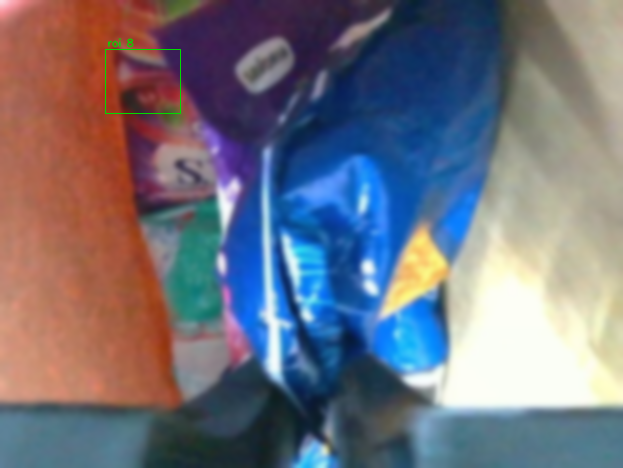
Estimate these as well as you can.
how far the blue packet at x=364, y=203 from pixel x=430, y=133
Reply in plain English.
The segment joining the blue packet at x=364, y=203 and pixel x=430, y=133 has a length of 2.7 centimeters.
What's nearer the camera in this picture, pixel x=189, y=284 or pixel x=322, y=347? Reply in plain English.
Of pixel x=189, y=284 and pixel x=322, y=347, nearest the camera position is pixel x=322, y=347.
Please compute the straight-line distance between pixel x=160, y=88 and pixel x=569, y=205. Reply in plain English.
As the crow flies, pixel x=160, y=88 to pixel x=569, y=205 is 19.0 centimeters.
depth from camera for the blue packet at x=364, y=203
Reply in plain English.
The scene depth at the blue packet at x=364, y=203 is 10.0 centimeters.
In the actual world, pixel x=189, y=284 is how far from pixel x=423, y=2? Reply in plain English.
Pixel x=423, y=2 lies at a distance from pixel x=189, y=284 of about 21.2 centimeters.
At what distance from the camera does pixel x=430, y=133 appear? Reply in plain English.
Relative to the camera, pixel x=430, y=133 sits at a depth of 11.4 centimeters.
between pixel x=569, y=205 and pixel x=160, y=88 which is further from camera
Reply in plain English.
Given pixel x=569, y=205 and pixel x=160, y=88, the farther one from the lens is pixel x=160, y=88.
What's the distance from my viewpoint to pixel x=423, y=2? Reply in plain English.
The camera's distance to pixel x=423, y=2 comes out to 12.2 centimeters.
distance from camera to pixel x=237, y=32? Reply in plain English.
Pixel x=237, y=32 is at a depth of 13.4 centimeters.
